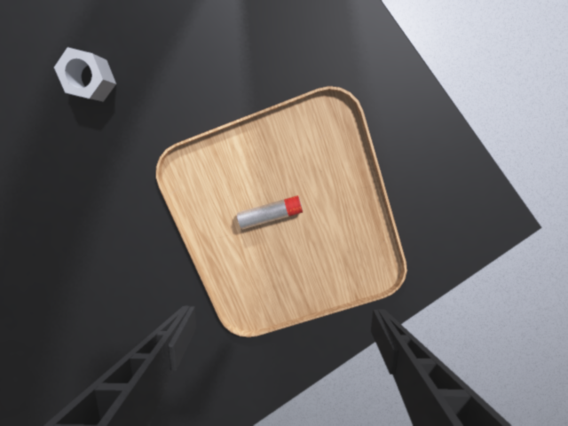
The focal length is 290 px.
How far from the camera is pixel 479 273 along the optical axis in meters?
1.131

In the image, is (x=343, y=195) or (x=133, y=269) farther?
(x=133, y=269)

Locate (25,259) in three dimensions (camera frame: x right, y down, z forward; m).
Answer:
(-0.295, 0.053, 0.325)

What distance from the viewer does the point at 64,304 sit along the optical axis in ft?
1.105

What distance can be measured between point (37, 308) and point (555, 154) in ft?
4.817

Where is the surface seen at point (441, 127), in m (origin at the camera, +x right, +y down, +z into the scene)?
(0.154, -0.084, 0.279)

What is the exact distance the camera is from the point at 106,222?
0.312 metres

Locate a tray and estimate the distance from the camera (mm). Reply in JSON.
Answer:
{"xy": [296, 249], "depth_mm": 309}

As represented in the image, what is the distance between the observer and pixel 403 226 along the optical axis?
30.3 centimetres

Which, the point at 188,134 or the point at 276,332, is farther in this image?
the point at 276,332

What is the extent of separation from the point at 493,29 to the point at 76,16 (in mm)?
1182

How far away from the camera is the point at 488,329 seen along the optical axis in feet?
3.894

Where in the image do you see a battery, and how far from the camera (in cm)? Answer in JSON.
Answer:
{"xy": [270, 212], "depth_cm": 28.2}

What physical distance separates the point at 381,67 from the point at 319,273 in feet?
0.709

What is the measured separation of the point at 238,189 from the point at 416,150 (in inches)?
7.24

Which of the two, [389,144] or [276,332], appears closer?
[389,144]

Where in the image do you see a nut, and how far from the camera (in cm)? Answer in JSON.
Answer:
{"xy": [74, 69], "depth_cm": 26.8}

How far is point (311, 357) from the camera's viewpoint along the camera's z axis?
343 mm

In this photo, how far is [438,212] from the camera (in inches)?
11.74

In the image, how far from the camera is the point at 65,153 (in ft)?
0.970
